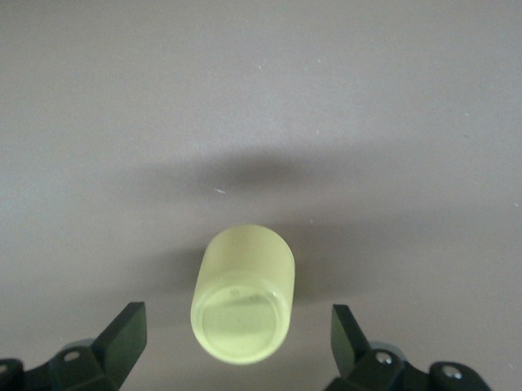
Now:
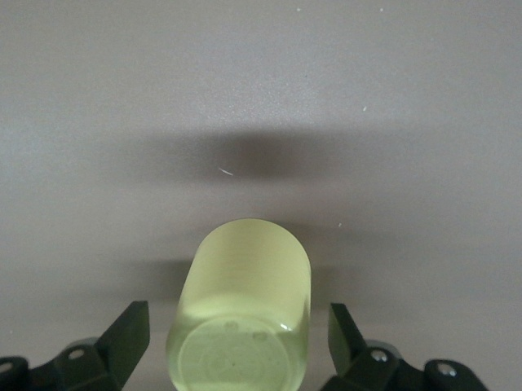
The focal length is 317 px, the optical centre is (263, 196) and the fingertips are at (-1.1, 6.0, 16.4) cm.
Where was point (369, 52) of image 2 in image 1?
[316, 91]
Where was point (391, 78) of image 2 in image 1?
[334, 108]
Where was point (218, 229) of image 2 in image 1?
[218, 236]
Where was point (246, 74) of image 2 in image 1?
[227, 117]
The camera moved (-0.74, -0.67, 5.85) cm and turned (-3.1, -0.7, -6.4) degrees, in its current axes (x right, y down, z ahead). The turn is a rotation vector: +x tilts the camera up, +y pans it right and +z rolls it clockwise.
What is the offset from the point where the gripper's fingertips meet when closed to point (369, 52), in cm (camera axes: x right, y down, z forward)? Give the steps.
In image 1: (316, 91)
Lens distortion: small
With the camera's turn undone = (316, 91) rotated by (3.1, 0.7, 6.4) degrees = (334, 78)
Shift in x = 334 - 369 = -35 px
Pixels from centre = 334 - 263 = 71 px
Depth = (focal length * move right - pixels from centre * move ahead) / shift = (317 * (-0.74) - 71 * 5.85) / (-35) = (-234.58 - 415.35) / (-35) = -649.93 / (-35) = 18.6 cm
Right of the camera ~ 6.3 cm
Down from the camera ~ -8.6 cm
Offset = (right, down, depth) - fingertips = (6.3, -8.6, 18.6) - (-1.1, 6.0, 16.4) = (7.4, -14.6, 2.2) cm
Is that point where the fingertips would close? no
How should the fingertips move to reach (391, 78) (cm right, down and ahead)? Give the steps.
In image 1: (334, 108)
Lens distortion: small
With the camera's turn undone = (334, 108) rotated by (3.1, 0.7, 6.4) degrees = (350, 98)
Shift in x = 350 - 391 = -41 px
Pixels from centre = 350 - 263 = 87 px
Depth = (focal length * move right - pixels from centre * move ahead) / shift = (317 * (-0.74) - 87 * 5.85) / (-41) = (-234.58 - 508.95) / (-41) = -743.53 / (-41) = 18.1 cm
Right of the camera = (x - centre x) * depth / focal length = (391 - 263) * 18.1 / 317 = 7.3 cm
Down from the camera = (y - centre y) * depth / focal length = (78 - 196) * 18.1 / 317 = -6.7 cm
Offset = (right, down, depth) - fingertips = (7.3, -6.7, 18.1) - (-1.1, 6.0, 16.4) = (8.4, -12.7, 1.7) cm
Is that point where the fingertips would close? no
